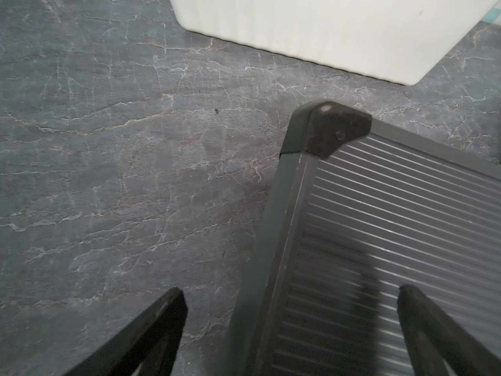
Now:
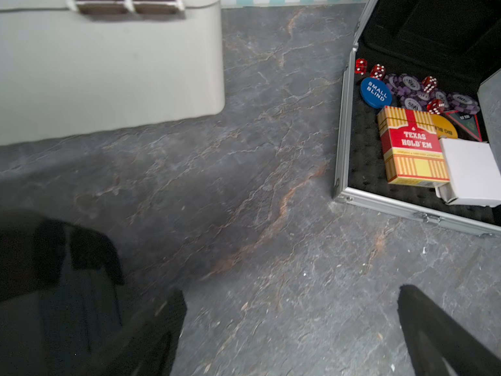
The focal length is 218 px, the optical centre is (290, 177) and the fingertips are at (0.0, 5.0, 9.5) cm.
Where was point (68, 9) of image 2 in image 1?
out of view
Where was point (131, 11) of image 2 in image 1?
out of view
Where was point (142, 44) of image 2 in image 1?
[435, 3]
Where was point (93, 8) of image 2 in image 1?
out of view
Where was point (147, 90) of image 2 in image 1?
[393, 43]
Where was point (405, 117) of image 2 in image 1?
out of view
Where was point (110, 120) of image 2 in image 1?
[344, 58]
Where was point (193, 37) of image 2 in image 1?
[470, 13]
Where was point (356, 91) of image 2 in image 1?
out of view
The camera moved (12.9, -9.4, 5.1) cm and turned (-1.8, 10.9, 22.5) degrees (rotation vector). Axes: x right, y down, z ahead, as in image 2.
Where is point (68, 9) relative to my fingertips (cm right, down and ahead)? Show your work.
Same point in image 1: out of view, so can't triangulate
Depth by eye ≈ 11.8 cm
Right of the camera ≈ -12.1 cm
Down from the camera ≈ -8.5 cm
Offset = (right, down, depth) - fingertips = (-12.1, -8.5, 11.8) - (0.0, 5.0, 9.5) = (-12.1, -13.5, 2.3) cm
Between the fingers? no
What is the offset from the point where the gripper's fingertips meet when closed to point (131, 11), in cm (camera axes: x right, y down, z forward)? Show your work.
Same point in image 1: out of view, so can't triangulate
Depth by eye ≈ 11.8 cm
Right of the camera ≈ -8.7 cm
Down from the camera ≈ -8.4 cm
Offset = (right, down, depth) - fingertips = (-8.7, -8.4, 11.8) - (0.0, 5.0, 9.5) = (-8.7, -13.4, 2.3) cm
Between the fingers? no
